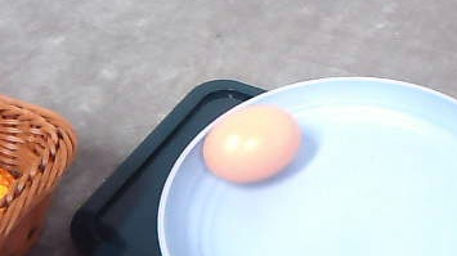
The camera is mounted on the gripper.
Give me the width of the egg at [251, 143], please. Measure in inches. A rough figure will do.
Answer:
2 inches
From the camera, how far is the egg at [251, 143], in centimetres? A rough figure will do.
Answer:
32 centimetres
